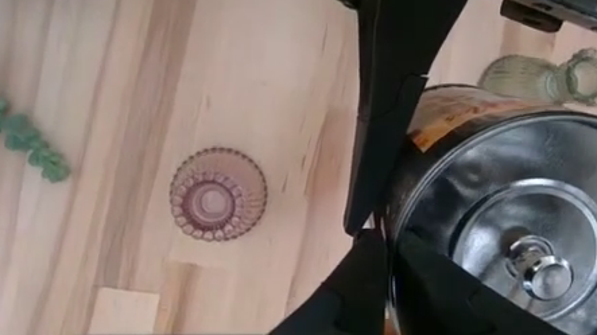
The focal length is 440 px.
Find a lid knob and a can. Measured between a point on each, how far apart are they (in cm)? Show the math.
Lid knob: pixel (542, 269), depth ≈ 10.8 cm
Can: pixel (545, 195), depth ≈ 10.8 cm
Gap across the image ≈ 1.8 cm
Depth gap = 10.8 − 10.8 = 0.0 cm
Straight-line distance = √(gap across the image² + depth gap²) = √(1.8² + 0.0²) = 1.8 cm
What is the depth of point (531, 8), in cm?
12.9
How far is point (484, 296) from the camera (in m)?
0.070
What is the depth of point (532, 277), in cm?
10.9
